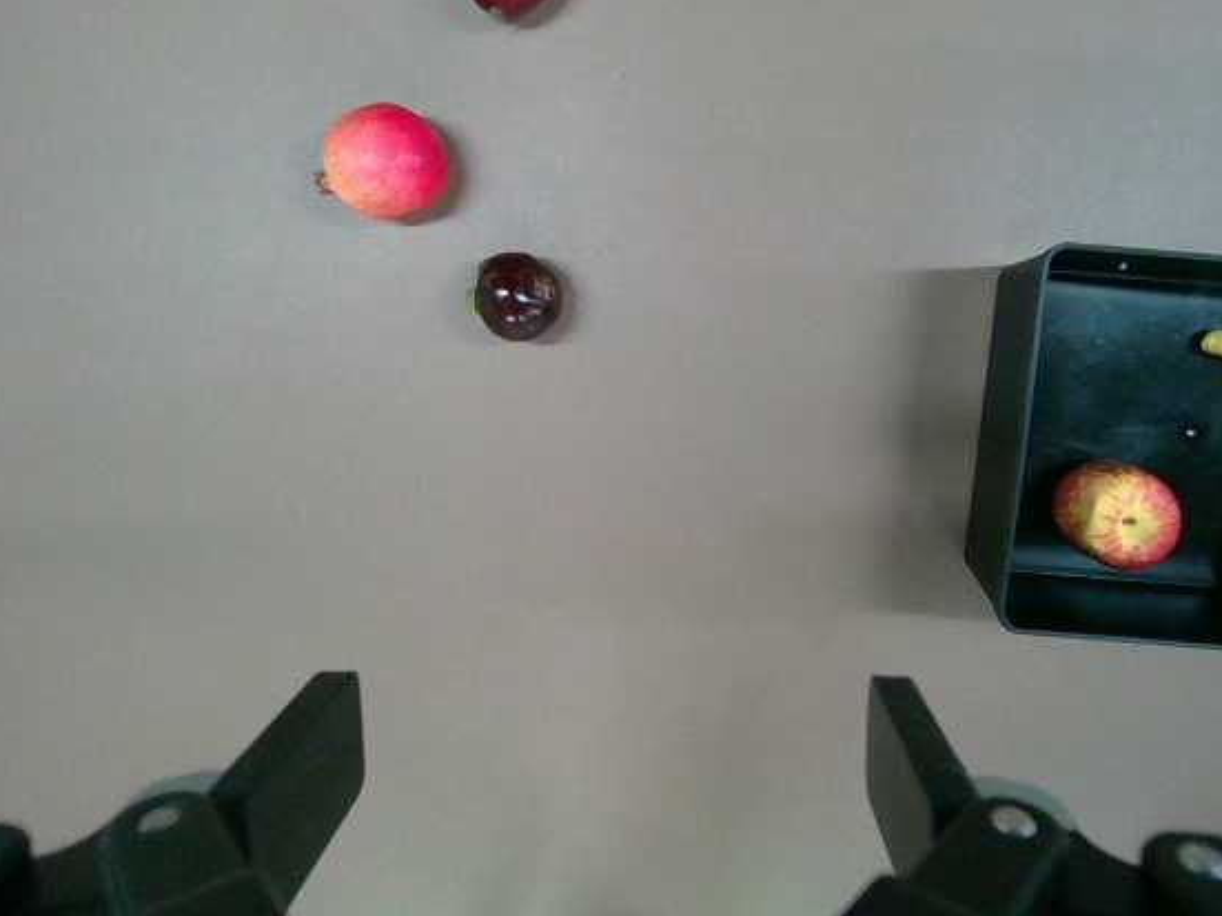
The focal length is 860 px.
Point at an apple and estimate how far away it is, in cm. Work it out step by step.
Pixel: (1116, 509)
Edge pixels: (1094, 558), (1139, 469)
Size in the image = sqrt((1139 - 1094)**2 + (558 - 469)**2) = 100 px
Real size ~ 6.6 cm
Distance = focal length * real size / size in the image = 860 * 6.6 / 100 = 56.8 cm
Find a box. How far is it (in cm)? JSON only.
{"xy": [1096, 373], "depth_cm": 61.5}
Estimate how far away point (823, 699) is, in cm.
65.0
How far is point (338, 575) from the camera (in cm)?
65.1
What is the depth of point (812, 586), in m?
0.640
